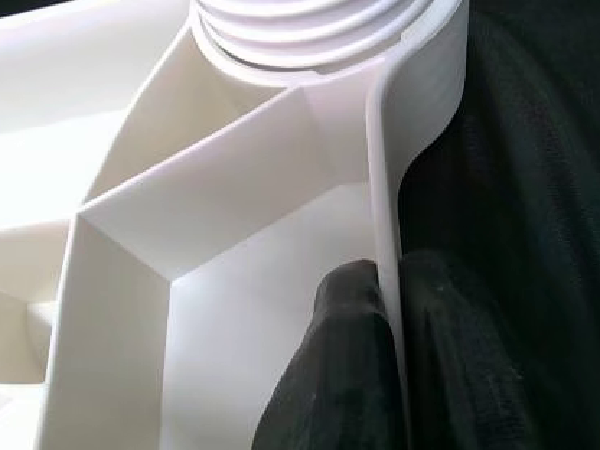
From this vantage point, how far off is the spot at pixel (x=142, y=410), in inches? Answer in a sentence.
The estimated depth of the spot at pixel (x=142, y=410) from the camera is 5.0 in.
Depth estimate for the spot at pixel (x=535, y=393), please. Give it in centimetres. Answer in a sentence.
From the lens, the spot at pixel (x=535, y=393) is about 6.0 cm away.
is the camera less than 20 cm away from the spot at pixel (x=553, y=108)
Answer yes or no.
Yes.
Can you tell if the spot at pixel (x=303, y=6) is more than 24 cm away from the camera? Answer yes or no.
No.
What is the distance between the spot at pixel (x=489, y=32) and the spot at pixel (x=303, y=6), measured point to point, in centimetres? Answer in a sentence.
The estimated distance from the spot at pixel (x=303, y=6) to the spot at pixel (x=489, y=32) is 6.0 cm.
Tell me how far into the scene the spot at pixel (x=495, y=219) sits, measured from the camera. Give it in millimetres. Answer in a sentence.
The spot at pixel (x=495, y=219) is at a depth of 119 mm.
